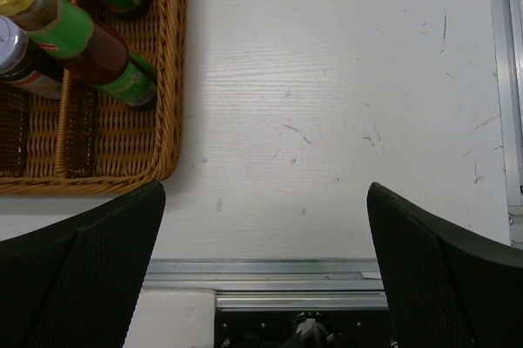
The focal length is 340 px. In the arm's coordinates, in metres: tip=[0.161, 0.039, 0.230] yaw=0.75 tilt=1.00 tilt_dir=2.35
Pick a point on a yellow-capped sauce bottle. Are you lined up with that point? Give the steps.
Yellow-capped sauce bottle: at (83, 44)
Going straight down, the gripper lands at: (281, 191)
Error right in the picture ~ -0.142 m
Error up in the picture ~ 0.106 m
Picture right, in the arm's axes = (cos(yaw), sin(yaw)) = (cos(0.75), sin(0.75)) = (0.732, 0.682)
Picture up, in the arm's axes = (-sin(yaw), cos(yaw)) = (-0.682, 0.732)
Move = error right * picture right + error up * picture up = -0.142 * (0.732, 0.682) + 0.106 * (-0.682, 0.732) = (-0.176, -0.019) m
New position = tip + move = (0.161, 0.039) + (-0.176, -0.019) = (-0.015, 0.020) m
Distance to move = sqrt((-0.176)**2 + (-0.019)**2) = 0.177 m
Lined up (within 0.02 m)? 0.177 >= 0.02, so no
